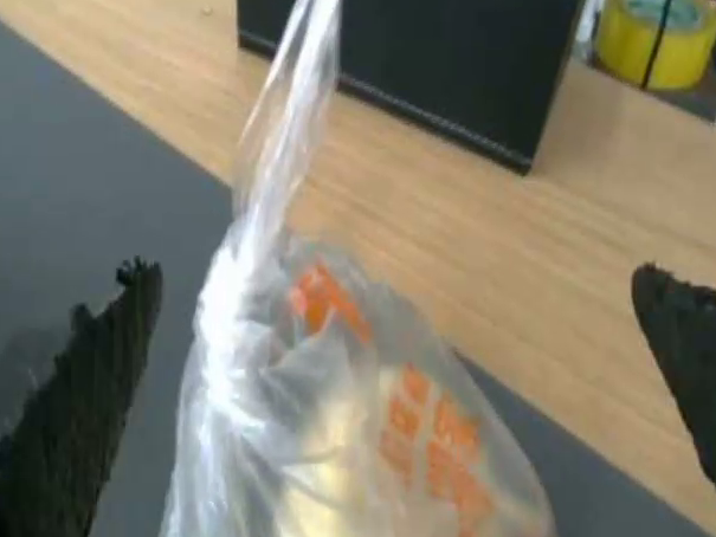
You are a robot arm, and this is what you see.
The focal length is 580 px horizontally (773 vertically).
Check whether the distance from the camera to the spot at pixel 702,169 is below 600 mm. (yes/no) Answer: yes
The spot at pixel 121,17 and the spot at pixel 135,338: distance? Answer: 313 mm
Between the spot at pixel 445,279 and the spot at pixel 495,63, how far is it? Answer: 104 mm
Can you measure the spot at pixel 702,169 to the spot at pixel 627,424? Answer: 165 mm
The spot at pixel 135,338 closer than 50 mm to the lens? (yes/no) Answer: no
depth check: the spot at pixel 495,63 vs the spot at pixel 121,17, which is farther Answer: the spot at pixel 121,17
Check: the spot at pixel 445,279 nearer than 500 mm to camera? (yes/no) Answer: yes
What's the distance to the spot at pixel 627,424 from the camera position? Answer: 225 mm
